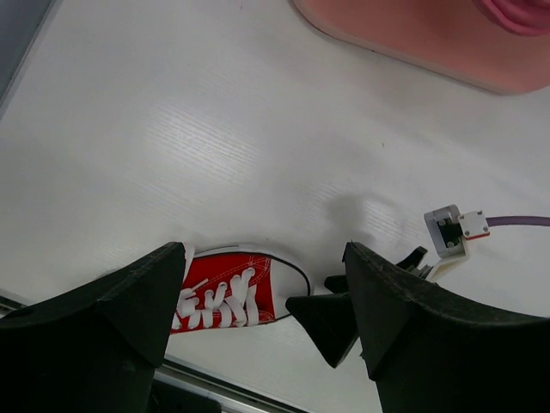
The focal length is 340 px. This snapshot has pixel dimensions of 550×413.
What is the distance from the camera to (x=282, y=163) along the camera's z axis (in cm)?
39.5

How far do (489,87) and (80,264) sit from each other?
528 millimetres

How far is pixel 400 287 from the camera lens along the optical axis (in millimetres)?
91

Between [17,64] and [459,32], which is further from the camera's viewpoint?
[459,32]

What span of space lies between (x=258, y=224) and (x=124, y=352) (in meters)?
0.304

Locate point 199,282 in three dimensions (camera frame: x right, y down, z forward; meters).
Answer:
(-0.081, 0.074, 0.350)

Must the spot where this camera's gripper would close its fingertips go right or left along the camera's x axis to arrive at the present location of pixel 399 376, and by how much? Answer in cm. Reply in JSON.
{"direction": "right", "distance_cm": 3.7}

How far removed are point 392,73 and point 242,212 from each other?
0.250 metres

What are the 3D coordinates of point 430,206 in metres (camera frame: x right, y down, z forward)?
(0.198, -0.006, 0.431)

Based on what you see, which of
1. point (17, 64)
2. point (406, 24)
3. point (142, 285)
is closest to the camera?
point (142, 285)

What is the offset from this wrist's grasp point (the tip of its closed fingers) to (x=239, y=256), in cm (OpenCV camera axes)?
(-3.6, 3.3, 21.6)

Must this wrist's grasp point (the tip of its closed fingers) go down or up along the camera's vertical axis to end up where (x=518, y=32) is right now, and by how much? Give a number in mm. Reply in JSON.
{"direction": "up", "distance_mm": 126}

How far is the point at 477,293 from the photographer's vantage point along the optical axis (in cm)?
45.1

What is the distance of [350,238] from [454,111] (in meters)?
0.212

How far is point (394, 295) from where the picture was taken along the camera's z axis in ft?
0.288

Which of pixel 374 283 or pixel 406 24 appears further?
pixel 406 24

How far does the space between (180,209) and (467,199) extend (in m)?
0.364

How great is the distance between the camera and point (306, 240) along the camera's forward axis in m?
0.405

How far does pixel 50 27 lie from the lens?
0.345m

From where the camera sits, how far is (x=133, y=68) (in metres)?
0.361

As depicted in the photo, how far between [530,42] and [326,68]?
254 mm

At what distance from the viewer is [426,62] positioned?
1.287 ft

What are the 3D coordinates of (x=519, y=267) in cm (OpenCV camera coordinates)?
(33.4, 7.7, 45.9)

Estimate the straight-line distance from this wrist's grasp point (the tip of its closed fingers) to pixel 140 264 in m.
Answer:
0.055

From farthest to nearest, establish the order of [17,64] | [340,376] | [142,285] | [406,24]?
[340,376] → [406,24] → [17,64] → [142,285]

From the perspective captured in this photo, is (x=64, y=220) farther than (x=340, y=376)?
No

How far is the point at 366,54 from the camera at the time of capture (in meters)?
0.403
